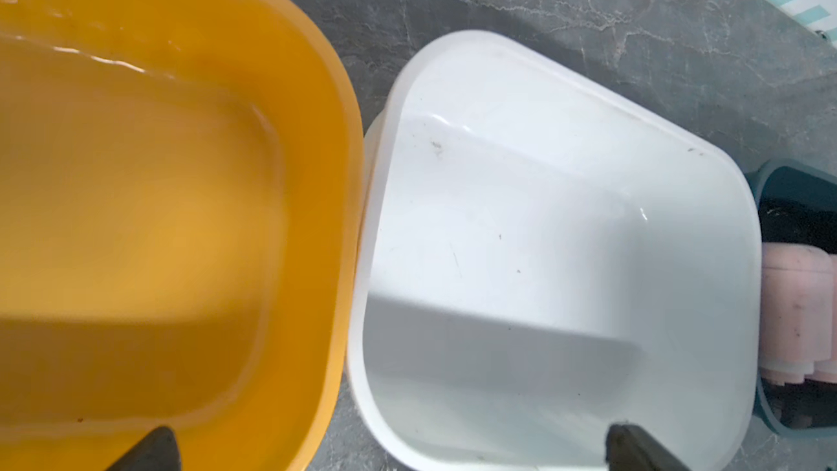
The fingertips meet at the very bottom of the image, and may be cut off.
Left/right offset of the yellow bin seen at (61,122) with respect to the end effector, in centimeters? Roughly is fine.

12 centimeters left

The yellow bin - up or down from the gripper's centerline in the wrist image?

Up

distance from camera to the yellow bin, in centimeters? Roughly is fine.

16 centimeters

